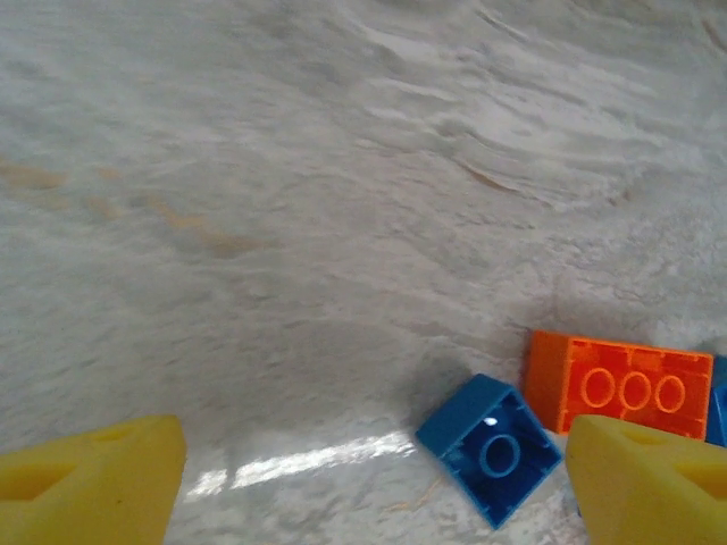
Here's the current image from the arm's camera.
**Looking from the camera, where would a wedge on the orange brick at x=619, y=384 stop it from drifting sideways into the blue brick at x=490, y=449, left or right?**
left

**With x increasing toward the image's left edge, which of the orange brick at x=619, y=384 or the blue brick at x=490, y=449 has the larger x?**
the blue brick

